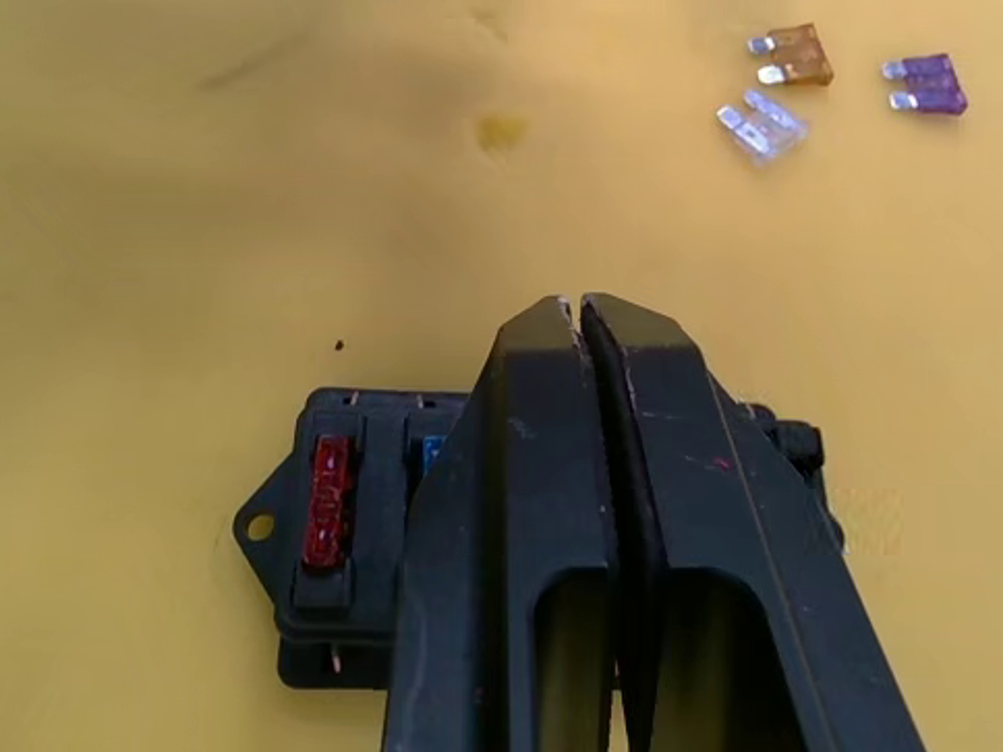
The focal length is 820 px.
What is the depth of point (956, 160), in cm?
20.8
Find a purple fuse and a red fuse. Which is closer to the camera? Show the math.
Purple fuse: pixel (931, 79), depth ≈ 21.6 cm
Red fuse: pixel (332, 458), depth ≈ 12.6 cm
Depths: 12.6 < 21.6
Closer to the camera: red fuse
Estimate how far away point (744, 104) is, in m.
0.21
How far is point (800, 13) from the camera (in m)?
0.22
